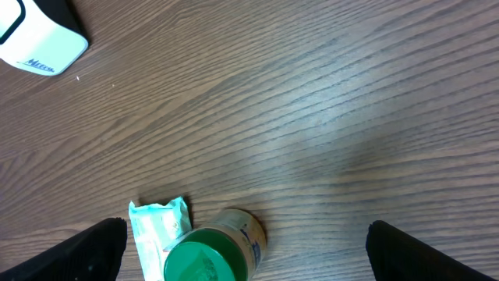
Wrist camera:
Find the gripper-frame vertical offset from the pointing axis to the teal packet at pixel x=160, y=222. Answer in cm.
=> Shift 12.4 centimeters down.
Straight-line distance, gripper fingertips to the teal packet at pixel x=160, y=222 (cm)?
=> I'd put it at 20.9 centimeters.
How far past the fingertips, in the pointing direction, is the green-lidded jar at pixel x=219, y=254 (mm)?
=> 64 millimeters forward.
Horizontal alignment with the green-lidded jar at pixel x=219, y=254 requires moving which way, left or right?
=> Pretty sure it's left.
